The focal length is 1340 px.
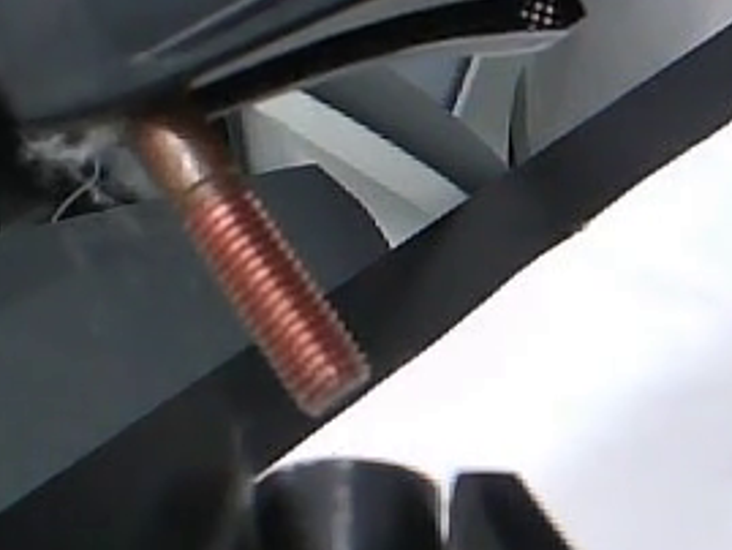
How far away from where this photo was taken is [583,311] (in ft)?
1.622

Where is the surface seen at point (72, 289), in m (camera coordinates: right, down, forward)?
(-0.220, 0.011, 1.001)

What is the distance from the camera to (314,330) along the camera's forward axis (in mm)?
153

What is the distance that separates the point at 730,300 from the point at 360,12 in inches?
14.72

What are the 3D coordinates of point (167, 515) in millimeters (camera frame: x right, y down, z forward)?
(-16, 19, 106)

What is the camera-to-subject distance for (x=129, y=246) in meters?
1.039

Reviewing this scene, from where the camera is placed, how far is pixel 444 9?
6.44 inches

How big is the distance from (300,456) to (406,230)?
0.522 feet

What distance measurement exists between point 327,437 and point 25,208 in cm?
136.2

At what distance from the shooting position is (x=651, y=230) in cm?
52.6

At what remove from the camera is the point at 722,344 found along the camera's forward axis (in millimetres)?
469

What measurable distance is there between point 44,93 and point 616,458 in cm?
32.2

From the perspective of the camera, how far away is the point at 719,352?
46.7cm

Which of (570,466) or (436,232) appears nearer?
(570,466)

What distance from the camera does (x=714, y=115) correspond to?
1.916 feet

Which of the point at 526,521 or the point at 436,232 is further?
the point at 436,232

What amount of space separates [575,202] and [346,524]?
0.446 metres

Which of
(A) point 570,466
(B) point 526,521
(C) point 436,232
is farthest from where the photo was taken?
(C) point 436,232

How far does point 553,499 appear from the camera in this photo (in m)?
0.425

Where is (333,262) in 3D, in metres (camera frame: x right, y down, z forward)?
(-0.025, -0.010, 1.028)

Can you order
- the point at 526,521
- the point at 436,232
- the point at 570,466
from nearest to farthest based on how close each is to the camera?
the point at 526,521
the point at 570,466
the point at 436,232

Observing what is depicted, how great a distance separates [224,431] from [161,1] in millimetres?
341
